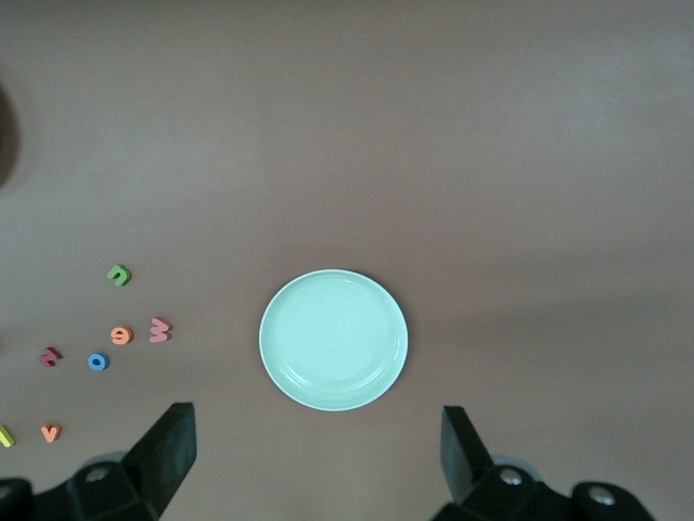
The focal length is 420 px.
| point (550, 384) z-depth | 0.583m |
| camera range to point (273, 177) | 0.548m |
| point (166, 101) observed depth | 0.535m |
